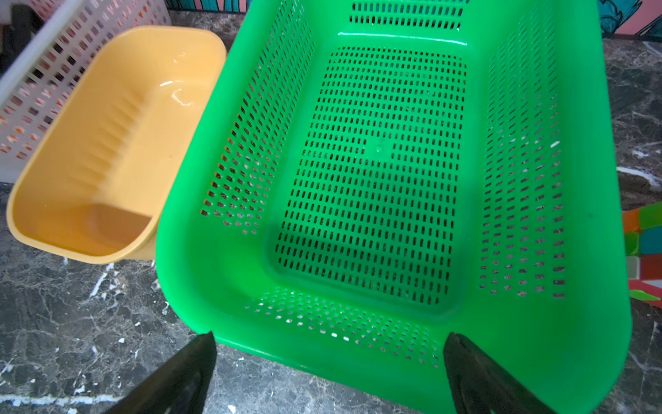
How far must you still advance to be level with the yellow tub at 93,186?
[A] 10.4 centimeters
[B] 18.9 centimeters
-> B
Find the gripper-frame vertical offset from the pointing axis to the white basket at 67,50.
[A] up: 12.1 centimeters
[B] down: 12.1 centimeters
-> A
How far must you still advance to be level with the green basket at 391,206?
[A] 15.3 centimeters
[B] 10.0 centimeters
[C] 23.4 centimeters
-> A
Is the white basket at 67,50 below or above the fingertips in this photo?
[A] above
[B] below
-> A
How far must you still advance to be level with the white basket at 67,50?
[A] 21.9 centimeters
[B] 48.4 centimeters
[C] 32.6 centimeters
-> A
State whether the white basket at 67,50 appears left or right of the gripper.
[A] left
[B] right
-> A
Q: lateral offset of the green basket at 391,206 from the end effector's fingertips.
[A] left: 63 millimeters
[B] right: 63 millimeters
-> B
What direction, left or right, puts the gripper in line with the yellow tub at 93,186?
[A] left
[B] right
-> A
